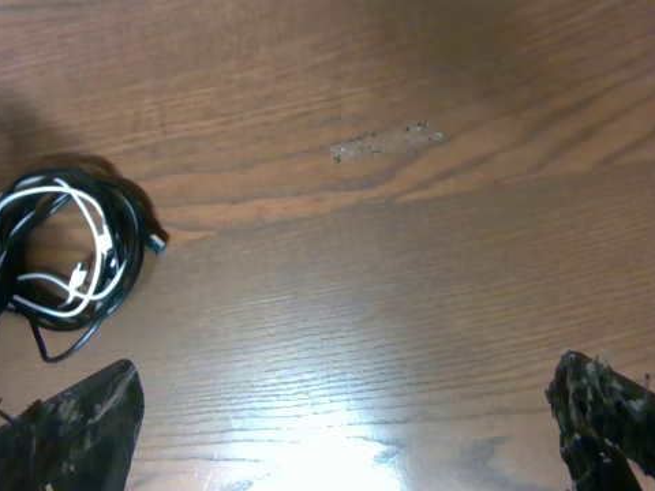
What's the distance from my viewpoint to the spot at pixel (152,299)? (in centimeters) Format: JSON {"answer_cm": 35.0}
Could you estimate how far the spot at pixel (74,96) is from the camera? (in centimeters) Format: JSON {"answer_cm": 35.7}
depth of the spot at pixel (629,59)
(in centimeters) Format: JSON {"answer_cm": 30.4}
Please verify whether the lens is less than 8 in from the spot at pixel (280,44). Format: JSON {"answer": false}
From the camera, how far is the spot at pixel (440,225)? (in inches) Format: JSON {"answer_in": 12.7}
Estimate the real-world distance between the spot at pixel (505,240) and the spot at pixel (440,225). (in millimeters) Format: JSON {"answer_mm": 48}
